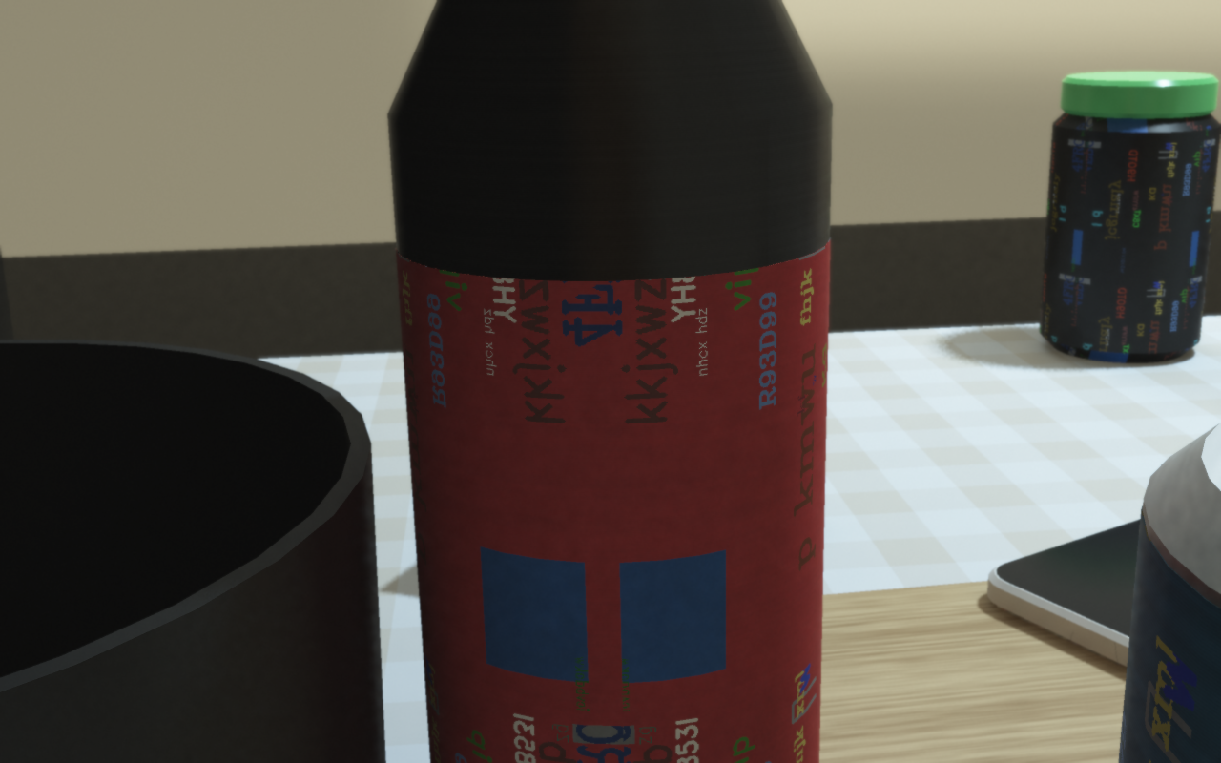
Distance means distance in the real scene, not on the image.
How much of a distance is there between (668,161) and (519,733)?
3.48 inches

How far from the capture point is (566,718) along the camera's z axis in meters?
0.20

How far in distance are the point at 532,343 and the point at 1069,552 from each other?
0.775 ft

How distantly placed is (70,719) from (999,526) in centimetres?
32.5

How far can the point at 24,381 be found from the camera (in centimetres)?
27.2

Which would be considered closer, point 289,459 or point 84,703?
point 84,703

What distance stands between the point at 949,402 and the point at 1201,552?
1.472ft

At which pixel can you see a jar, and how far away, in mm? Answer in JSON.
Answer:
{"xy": [1129, 215], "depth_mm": 564}

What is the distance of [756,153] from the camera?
185mm

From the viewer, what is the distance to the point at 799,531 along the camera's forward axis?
208 millimetres

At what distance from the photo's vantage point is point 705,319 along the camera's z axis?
0.613 feet

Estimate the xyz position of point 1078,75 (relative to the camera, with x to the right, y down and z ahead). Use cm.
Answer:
(20.1, -13.1, 59.0)

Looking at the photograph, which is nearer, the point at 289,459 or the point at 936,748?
the point at 289,459

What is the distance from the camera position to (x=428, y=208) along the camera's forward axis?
0.630 ft

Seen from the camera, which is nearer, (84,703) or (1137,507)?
(84,703)

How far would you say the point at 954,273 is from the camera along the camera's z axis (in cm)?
398.4

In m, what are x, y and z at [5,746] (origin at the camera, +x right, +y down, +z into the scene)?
(-0.060, 0.036, 0.136)

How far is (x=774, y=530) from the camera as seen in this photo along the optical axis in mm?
202
